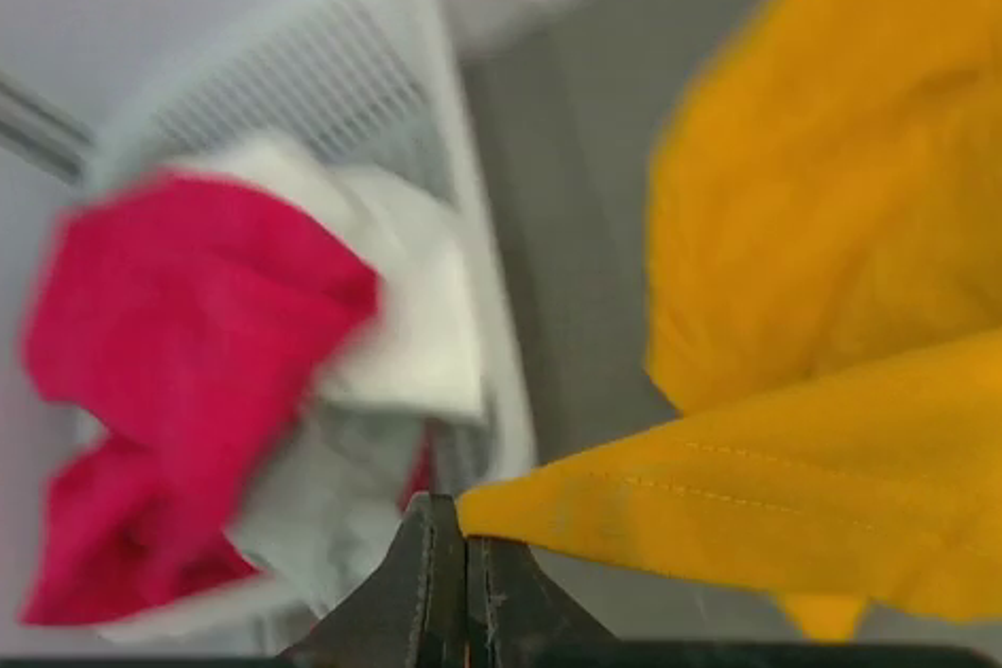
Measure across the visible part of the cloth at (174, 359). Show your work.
Actual size ≈ 22.4 cm
Edge pixels: (49, 622), (255, 192)
Apparent size = √((255 - 49)² + (622 - 192)²) = 477 px
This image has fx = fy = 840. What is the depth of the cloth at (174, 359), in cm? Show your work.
Depth = focal length · actual size / apparent size = 840 · 22.4 / 477 = 39.4 cm
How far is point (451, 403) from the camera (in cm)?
40.0
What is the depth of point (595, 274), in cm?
46.3
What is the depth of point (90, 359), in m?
0.396
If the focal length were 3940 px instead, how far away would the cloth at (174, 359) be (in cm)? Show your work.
Depth = focal length · actual size / apparent size = 3940 · 22.4 / 477 = 185.0 cm
